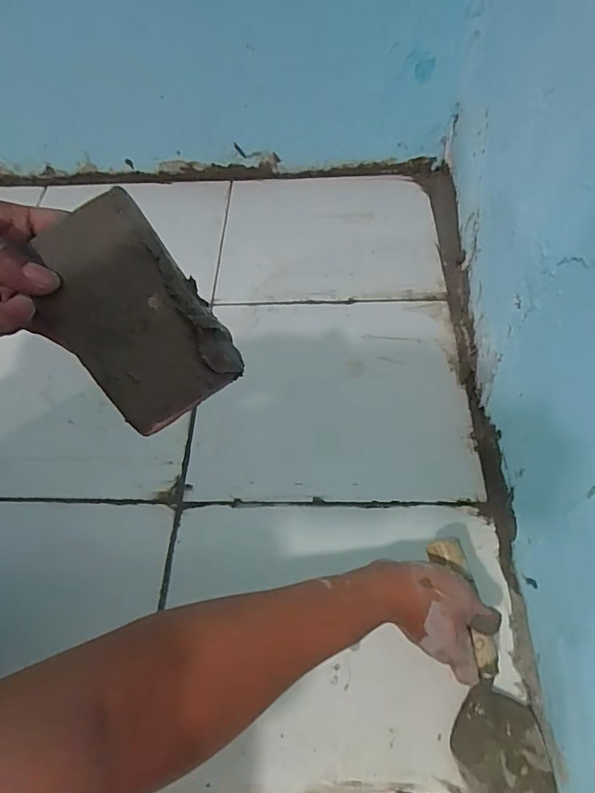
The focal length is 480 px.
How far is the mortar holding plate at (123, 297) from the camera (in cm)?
26.2
